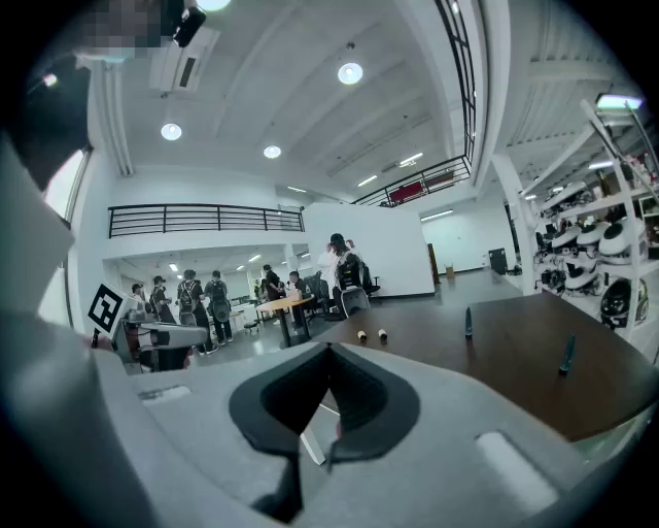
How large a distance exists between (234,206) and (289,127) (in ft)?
10.713

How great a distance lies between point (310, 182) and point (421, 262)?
5897 mm

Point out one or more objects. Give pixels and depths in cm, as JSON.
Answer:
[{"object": "tan bottles", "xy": [362, 335], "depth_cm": 65.8}]

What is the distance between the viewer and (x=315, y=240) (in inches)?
207.90

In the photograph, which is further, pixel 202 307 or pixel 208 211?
pixel 208 211

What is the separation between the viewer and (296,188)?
6.226 meters

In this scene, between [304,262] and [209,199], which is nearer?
[209,199]

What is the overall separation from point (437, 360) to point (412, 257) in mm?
3576

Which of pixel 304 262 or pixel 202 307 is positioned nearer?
pixel 202 307

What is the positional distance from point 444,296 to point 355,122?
6.126m

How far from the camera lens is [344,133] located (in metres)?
4.801

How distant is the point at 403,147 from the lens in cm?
575.7

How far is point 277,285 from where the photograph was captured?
3.721 meters

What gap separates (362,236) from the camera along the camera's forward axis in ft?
13.802

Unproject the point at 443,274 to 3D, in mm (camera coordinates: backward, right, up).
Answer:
(-4972, 4098, -335)

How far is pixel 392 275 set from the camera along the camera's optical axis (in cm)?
384.2

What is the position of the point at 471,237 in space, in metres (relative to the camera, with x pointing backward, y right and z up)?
(-4.218, 4.778, 0.955)

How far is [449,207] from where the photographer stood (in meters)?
4.541
